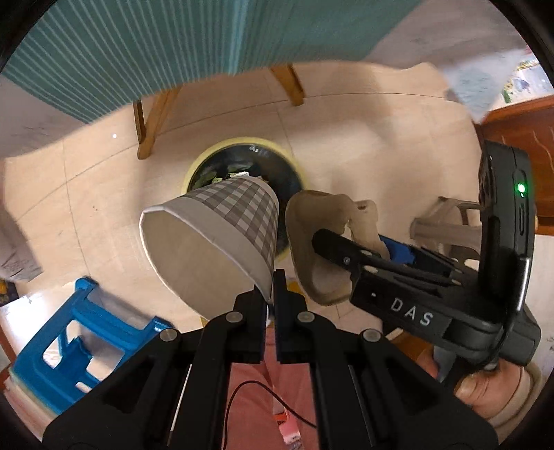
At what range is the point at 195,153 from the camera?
0.625 m

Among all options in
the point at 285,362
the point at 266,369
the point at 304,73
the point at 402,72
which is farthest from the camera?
the point at 402,72

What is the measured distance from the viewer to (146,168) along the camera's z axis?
0.594 meters

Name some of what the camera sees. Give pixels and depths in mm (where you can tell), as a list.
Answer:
- blue plastic stool [77, 342]
- beige plastic chair [447, 222]: 703 mm
- grey checked paper cup [222, 242]
- yellow-rimmed trash bin [242, 144]: 402 mm
- teal striped cloth [139, 52]

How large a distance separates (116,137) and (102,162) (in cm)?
10.0

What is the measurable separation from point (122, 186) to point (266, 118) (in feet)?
1.767

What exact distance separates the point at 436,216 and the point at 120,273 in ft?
4.225

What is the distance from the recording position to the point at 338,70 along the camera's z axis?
28.02 inches

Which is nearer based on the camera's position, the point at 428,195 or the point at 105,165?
the point at 105,165

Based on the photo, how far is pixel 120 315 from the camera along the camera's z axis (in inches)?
23.32

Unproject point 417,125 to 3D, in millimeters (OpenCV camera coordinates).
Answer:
(732, -474, 816)

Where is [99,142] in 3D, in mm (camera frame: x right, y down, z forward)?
(-621, -278, 545)

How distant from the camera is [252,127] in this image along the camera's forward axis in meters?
0.657

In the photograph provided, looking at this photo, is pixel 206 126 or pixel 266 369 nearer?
pixel 266 369

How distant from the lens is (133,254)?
0.599 m

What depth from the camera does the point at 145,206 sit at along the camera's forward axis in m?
0.602

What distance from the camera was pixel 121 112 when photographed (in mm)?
554

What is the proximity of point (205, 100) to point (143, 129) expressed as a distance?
0.269 metres
